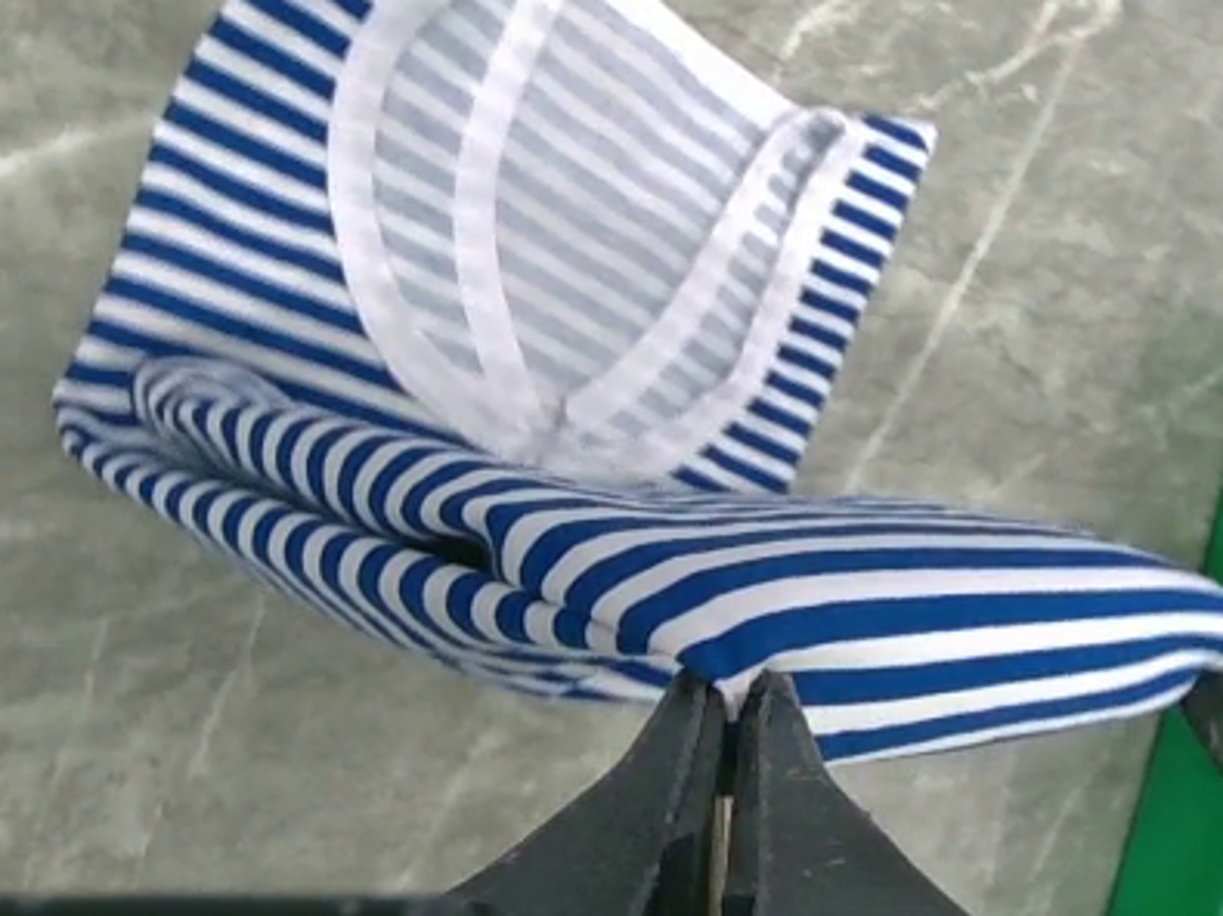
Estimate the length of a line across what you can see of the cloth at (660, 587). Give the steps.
Real span ~ 22.9 cm
Opposite edges: (102, 479), (1184, 690)
Apparent span = sqrt((1184 - 102)**2 + (690 - 479)**2) = 1102 px
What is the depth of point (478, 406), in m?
0.301
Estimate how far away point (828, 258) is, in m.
0.362
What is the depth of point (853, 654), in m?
0.158
